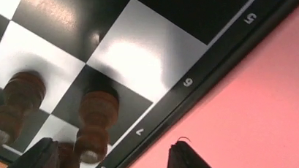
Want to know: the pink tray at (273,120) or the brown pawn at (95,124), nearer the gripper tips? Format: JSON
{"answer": "brown pawn"}
